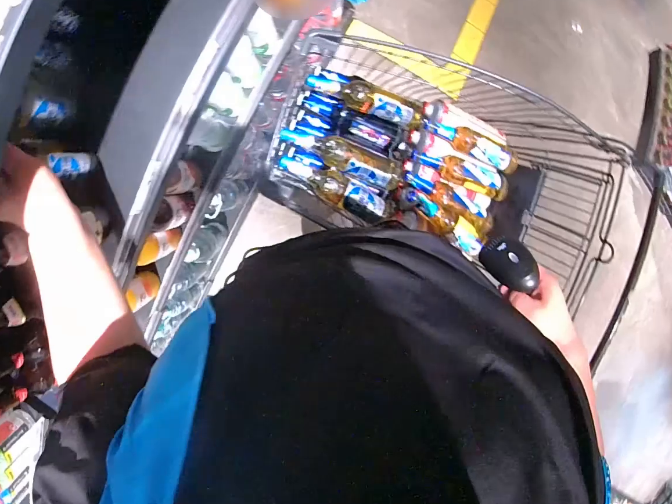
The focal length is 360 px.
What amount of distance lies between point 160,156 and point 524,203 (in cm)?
80.4

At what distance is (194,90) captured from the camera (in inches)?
19.02

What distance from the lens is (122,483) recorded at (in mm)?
144

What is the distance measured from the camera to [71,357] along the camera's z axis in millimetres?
296

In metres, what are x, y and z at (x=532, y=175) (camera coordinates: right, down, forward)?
(0.510, -0.202, 0.797)

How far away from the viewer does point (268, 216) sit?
1387mm

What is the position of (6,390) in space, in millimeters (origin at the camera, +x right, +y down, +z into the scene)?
(-514, 213, 352)

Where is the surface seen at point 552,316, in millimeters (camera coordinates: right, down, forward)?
(296, 72, 408)

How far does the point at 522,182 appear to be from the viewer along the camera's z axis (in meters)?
0.813

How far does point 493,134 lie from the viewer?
2.842ft

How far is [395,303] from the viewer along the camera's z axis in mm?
303

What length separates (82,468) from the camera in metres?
0.145

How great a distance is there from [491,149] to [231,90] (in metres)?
0.636

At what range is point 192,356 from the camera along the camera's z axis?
236 mm
